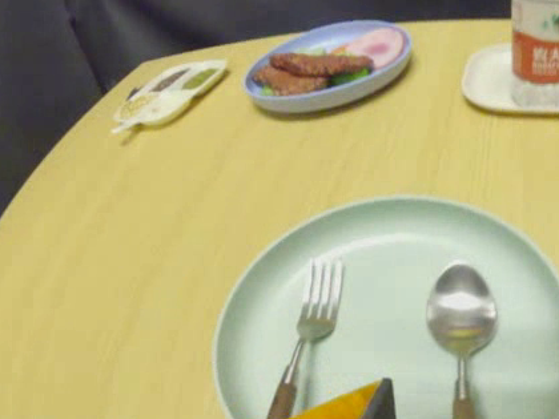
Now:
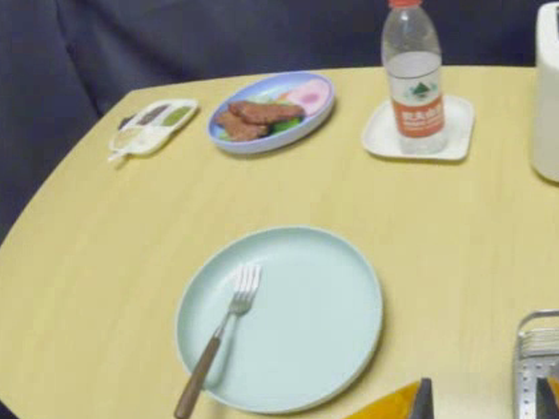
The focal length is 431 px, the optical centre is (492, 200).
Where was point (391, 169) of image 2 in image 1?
[507, 126]
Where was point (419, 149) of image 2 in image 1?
[542, 101]
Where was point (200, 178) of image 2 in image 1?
[236, 147]
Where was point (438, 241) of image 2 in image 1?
out of view
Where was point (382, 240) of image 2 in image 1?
[528, 215]
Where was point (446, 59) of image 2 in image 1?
hidden
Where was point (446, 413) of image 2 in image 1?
out of view
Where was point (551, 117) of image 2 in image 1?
out of view
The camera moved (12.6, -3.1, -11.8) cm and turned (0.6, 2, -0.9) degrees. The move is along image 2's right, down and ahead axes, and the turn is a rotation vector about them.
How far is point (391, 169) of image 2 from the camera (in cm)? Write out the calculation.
In image 1: (507, 126)
Lens distortion: too large to triangulate
Depth by eye: about 50.6 cm
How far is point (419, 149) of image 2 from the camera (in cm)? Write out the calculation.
In image 1: (542, 101)
Lens distortion: too large to triangulate
Depth by eye: about 51.3 cm
